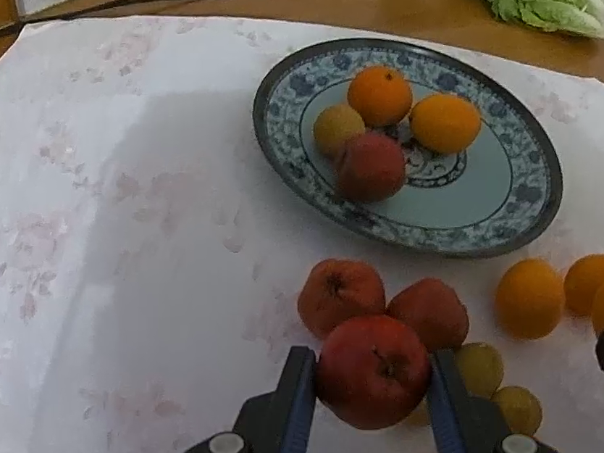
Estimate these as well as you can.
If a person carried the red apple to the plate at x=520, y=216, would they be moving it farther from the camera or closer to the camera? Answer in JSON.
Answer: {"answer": "farther"}
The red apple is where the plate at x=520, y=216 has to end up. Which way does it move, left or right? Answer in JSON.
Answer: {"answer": "left"}
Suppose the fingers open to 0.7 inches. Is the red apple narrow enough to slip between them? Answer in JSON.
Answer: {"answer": false}
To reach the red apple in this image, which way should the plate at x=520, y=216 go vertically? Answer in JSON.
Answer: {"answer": "down"}
